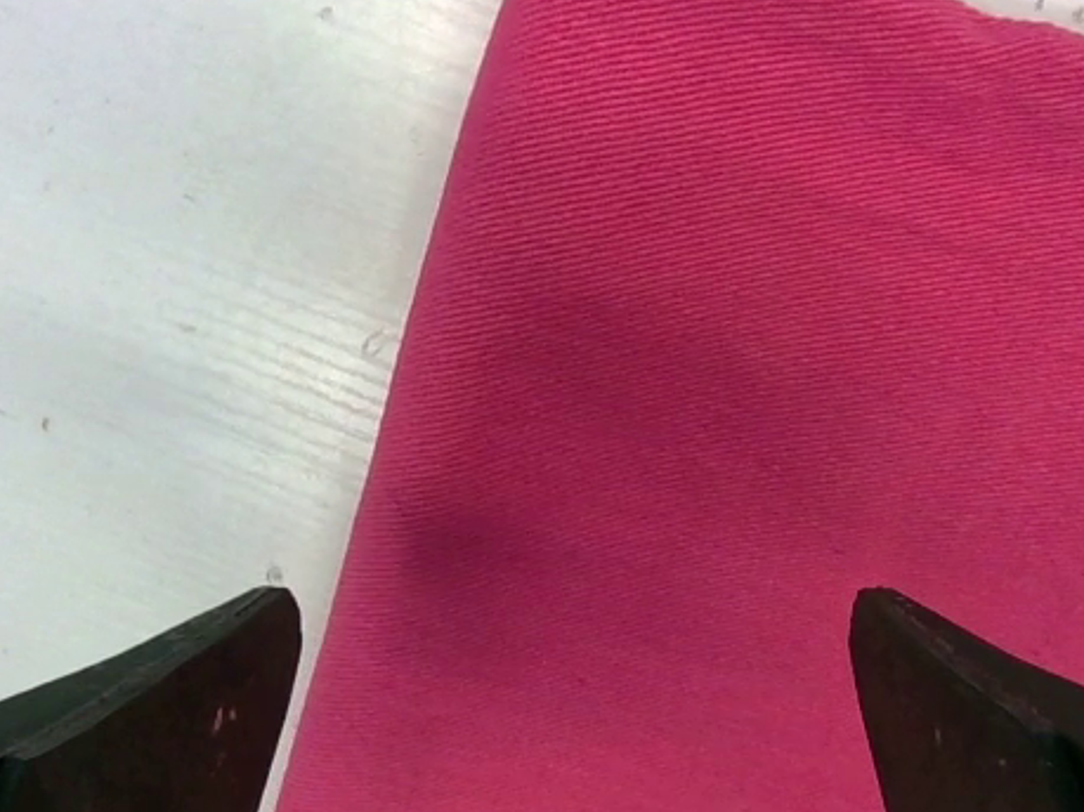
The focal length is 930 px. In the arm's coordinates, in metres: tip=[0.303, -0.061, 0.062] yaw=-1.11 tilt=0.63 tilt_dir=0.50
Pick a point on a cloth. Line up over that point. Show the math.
Cloth: pixel (839, 282)
Where the gripper would land: (584, 531)
Gap right in the picture ≈ 0.049 m
Gap up in the picture ≈ 0.050 m
Picture right, in the arm's axes = (cos(yaw), sin(yaw)) = (cos(-1.11), sin(-1.11)) = (0.445, -0.896)
Picture up, in the arm's axes = (-sin(yaw), cos(yaw)) = (0.896, 0.445)
Move = gap right · picture right + gap up · picture up = 0.049 · (0.445, -0.896) + 0.050 · (0.896, 0.445) = (0.067, -0.022) m
New position = tip + move = (0.303, -0.061) + (0.067, -0.022) = (0.370, -0.083) m
Distance to move = √(0.067² + (-0.022)²) = 0.071 m
Lined up to begin with (within 0.02 m)? 0.071 ≥ 0.02, so no
